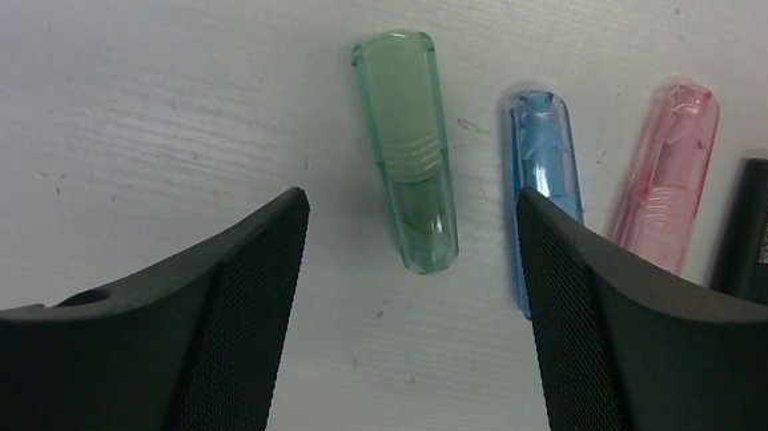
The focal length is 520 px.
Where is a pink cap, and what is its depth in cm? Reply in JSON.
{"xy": [670, 172], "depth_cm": 18.5}
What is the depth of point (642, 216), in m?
0.188
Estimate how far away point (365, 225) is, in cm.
18.6
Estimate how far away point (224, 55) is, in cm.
16.9
